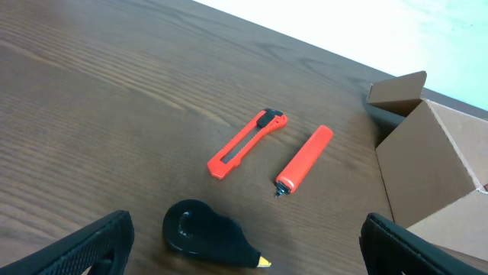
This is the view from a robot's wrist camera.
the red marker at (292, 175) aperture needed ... 2.1cm
